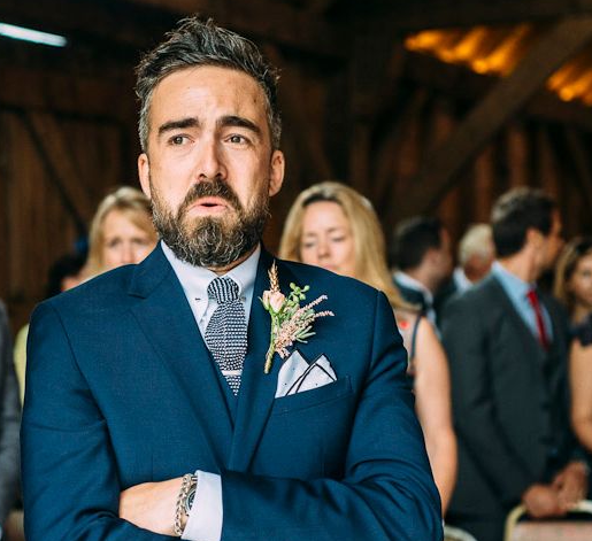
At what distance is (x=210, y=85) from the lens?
1914mm

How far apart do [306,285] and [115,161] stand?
6379 millimetres

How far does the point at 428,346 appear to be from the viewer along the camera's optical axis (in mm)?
3587

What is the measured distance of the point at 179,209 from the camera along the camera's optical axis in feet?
6.22

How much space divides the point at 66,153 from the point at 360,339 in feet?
20.2

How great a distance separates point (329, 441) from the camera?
1.89 meters

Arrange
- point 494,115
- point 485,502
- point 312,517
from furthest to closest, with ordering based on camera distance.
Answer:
1. point 494,115
2. point 485,502
3. point 312,517

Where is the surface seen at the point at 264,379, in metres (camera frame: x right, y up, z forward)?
(-0.05, -0.16, 1.88)

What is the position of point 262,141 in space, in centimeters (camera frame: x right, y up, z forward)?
(-5, 20, 194)

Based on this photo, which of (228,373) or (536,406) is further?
(536,406)

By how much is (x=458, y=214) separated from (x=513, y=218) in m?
7.83

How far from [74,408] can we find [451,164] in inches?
299

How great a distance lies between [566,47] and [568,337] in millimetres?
3902

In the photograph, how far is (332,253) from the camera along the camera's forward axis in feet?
12.1

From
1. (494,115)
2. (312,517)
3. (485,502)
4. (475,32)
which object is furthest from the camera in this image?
(475,32)

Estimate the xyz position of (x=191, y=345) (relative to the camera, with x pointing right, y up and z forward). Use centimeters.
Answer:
(-16, -11, 189)

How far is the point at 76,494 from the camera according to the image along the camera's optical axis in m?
1.79

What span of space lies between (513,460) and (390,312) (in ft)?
9.10

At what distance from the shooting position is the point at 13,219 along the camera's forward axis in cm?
752

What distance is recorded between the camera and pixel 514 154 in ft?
44.5

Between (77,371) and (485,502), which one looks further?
(485,502)

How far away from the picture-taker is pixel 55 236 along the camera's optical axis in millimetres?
7813

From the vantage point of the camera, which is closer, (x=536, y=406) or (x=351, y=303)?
(x=351, y=303)
